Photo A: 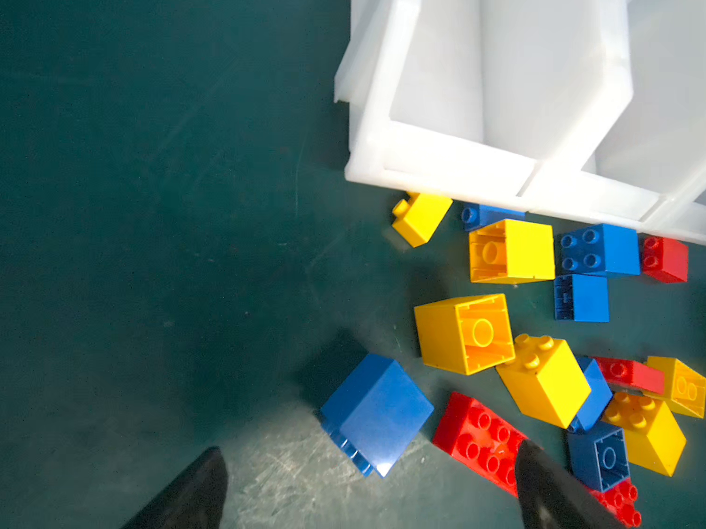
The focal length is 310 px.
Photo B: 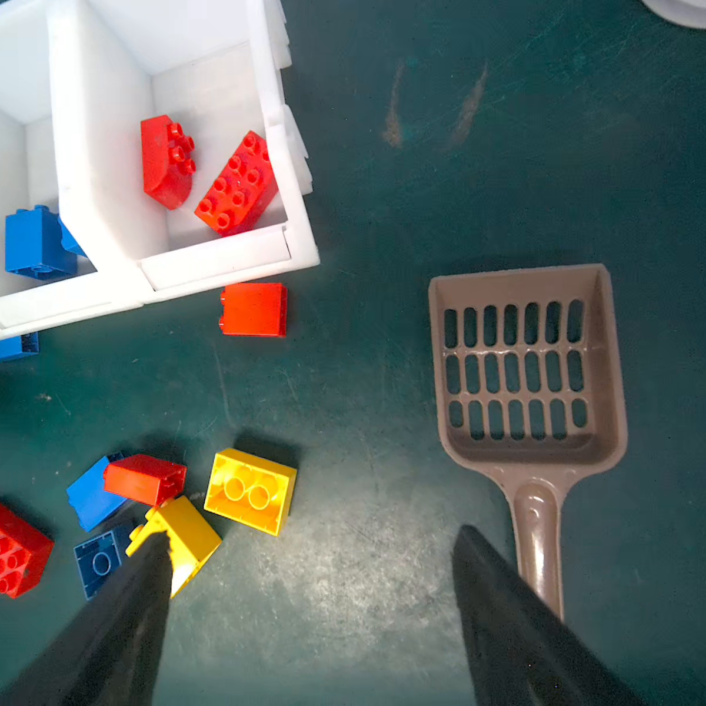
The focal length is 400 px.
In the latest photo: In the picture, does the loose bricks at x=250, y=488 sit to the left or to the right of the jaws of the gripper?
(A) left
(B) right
(A) left
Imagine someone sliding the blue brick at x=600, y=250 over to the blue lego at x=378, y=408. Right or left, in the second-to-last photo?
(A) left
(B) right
(A) left
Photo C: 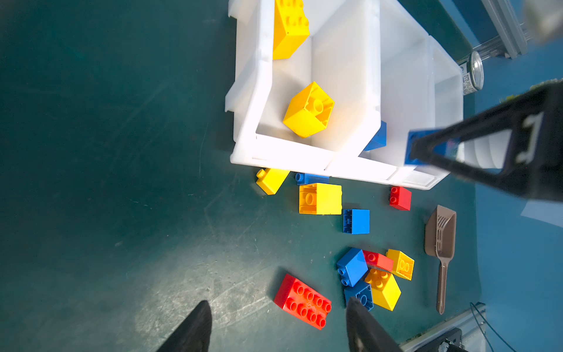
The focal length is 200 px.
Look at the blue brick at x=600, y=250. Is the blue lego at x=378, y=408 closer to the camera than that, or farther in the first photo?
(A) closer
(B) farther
(A) closer
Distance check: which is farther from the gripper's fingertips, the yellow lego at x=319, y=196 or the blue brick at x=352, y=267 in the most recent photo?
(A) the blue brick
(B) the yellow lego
(A) the blue brick
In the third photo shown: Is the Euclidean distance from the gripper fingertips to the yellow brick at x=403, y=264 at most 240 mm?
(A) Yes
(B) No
(B) No
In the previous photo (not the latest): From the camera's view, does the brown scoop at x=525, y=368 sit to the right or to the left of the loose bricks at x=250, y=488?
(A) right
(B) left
(A) right
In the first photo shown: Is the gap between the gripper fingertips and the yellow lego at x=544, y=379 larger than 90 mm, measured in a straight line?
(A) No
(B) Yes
(B) Yes
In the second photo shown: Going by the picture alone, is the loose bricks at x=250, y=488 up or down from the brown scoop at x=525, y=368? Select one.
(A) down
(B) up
(A) down
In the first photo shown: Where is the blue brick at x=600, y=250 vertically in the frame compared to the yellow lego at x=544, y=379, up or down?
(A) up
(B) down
(A) up
